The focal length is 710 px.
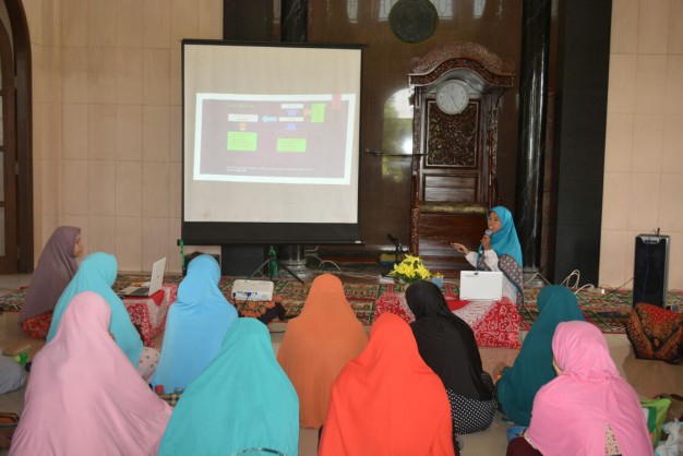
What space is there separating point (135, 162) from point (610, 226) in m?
4.96

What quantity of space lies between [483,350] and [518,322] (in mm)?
293

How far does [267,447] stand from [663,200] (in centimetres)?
624

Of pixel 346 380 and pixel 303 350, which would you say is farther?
pixel 303 350

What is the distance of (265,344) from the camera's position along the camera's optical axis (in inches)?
89.4

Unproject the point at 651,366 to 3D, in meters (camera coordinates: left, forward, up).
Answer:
(-1.96, 4.47, -0.87)

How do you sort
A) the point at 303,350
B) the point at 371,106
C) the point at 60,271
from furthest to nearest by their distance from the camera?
the point at 371,106
the point at 60,271
the point at 303,350

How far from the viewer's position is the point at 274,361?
2.26 metres

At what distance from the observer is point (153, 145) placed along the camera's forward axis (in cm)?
746

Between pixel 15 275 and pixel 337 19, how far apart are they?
472 cm

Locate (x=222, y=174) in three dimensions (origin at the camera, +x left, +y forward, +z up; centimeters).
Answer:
(112, 662, 51)

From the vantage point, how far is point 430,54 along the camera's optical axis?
25.0 feet

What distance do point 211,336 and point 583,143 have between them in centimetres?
485

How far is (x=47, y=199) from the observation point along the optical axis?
7492mm

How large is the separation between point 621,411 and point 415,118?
5.89 meters

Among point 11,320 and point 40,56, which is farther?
point 40,56

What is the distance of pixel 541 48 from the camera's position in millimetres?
7301

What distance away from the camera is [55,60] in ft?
24.2

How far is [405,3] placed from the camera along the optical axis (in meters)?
8.59

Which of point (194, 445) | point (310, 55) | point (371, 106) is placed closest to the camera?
point (194, 445)

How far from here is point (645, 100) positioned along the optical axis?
279 inches

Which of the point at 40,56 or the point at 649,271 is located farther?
the point at 40,56

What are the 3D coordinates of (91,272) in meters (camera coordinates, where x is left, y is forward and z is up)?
(1.35, 3.81, -0.24)
